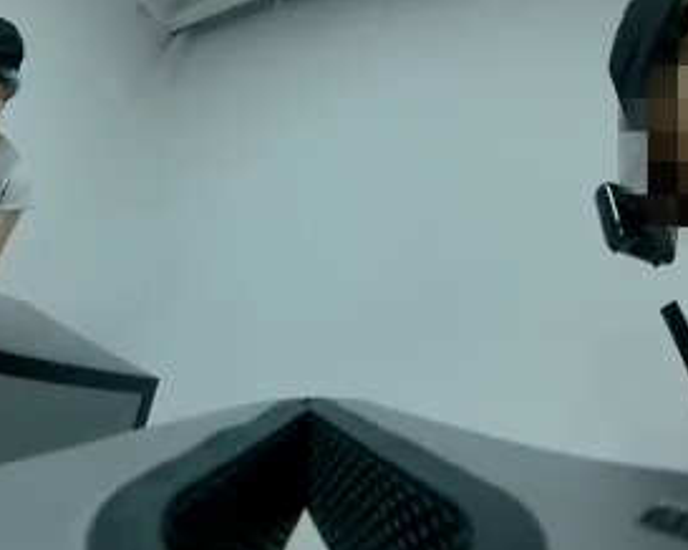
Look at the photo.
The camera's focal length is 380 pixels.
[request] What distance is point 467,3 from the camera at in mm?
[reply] 1004mm
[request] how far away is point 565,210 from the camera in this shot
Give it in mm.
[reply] 775mm
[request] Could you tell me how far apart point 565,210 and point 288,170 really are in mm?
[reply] 750mm
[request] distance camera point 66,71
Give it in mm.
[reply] 1207mm
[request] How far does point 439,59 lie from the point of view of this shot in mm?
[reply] 993mm
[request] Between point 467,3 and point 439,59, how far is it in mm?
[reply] 249mm
